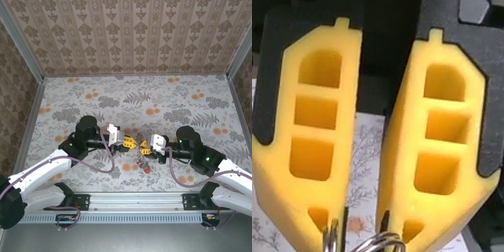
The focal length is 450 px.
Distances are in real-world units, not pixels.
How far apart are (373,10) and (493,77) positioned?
1.66 inches

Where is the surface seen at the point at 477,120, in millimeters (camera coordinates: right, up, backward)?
(25, 1, -118)

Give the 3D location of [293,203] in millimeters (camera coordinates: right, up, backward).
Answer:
(-20, -18, -105)

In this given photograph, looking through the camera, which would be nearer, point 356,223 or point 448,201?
point 448,201

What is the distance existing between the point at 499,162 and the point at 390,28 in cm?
5.5

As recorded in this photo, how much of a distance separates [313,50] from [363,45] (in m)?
0.037

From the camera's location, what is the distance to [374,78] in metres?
0.162

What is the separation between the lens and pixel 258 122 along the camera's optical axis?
0.110 metres

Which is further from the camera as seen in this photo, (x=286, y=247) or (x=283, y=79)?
(x=286, y=247)

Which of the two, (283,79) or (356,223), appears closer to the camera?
(283,79)

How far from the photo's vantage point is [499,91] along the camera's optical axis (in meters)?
0.121

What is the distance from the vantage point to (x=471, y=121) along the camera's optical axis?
0.385 ft

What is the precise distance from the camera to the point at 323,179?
0.383 ft

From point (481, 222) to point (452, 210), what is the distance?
0.326 m

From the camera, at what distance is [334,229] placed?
0.341 feet

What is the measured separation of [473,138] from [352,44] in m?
0.039

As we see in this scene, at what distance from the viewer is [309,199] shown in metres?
0.106

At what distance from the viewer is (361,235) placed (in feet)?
1.377

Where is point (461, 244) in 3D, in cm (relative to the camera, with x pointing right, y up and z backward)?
(7.2, -10.5, -41.1)

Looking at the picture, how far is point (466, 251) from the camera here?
0.405 meters
